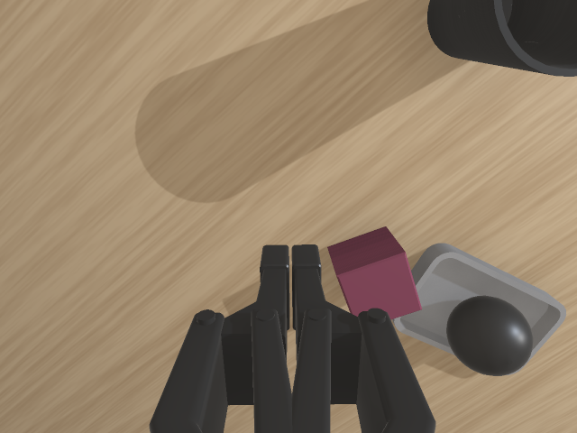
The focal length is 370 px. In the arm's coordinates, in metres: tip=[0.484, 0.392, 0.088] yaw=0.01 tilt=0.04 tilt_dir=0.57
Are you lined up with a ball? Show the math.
Ball: at (489, 336)
Spot straight below the gripper: (283, 184)
Offset right in the picture ≈ 0.138 m
Offset up in the picture ≈ -0.095 m
Picture right, in the arm's axes = (cos(yaw), sin(yaw)) = (cos(0.01), sin(0.01)) = (1.000, 0.010)
Picture up, in the arm's axes = (-sin(yaw), cos(yaw)) = (-0.010, 1.000)
Move = offset right × picture right + offset up × picture up = 0.138 × (1.000, 0.010) + (-0.095) × (-0.010, 1.000) = (0.139, -0.094) m
New position = tip + move = (0.484, 0.392) + (0.139, -0.094) = (0.623, 0.298) m
Length of the move = √(0.139² + (-0.094)²) = 0.168 m
Lined up (within 0.02 m)? 0.168 ≥ 0.02, so no
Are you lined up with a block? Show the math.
Block: at (375, 274)
Spot straight below the gripper: (283, 184)
Offset right in the picture ≈ 0.058 m
Offset up in the picture ≈ -0.049 m
Picture right, in the arm's axes = (cos(yaw), sin(yaw)) = (cos(0.01), sin(0.01)) = (1.000, 0.010)
Picture up, in the arm's axes = (-sin(yaw), cos(yaw)) = (-0.010, 1.000)
Move = offset right × picture right + offset up × picture up = 0.058 × (1.000, 0.010) + (-0.049) × (-0.010, 1.000) = (0.058, -0.048) m
New position = tip + move = (0.484, 0.392) + (0.058, -0.048) = (0.542, 0.344) m
Length of the move = √(0.058² + (-0.048)²) = 0.075 m
Lined up (within 0.02 m)? 0.075 ≥ 0.02, so no
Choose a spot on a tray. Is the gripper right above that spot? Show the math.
Tray: at (467, 284)
Spot straight below the gripper: (283, 184)
Offset right in the picture ≈ 0.145 m
Offset up in the picture ≈ -0.084 m
Picture right, in the arm's axes = (cos(yaw), sin(yaw)) = (cos(0.01), sin(0.01)) = (1.000, 0.010)
Picture up, in the arm's axes = (-sin(yaw), cos(yaw)) = (-0.010, 1.000)
Move = offset right × picture right + offset up × picture up = 0.145 × (1.000, 0.010) + (-0.084) × (-0.010, 1.000) = (0.146, -0.083) m
New position = tip + move = (0.484, 0.392) + (0.146, -0.083) = (0.630, 0.309) m
Length of the move = √(0.146² + (-0.083)²) = 0.168 m
Lined up (within 0.02 m)? 0.168 ≥ 0.02, so no
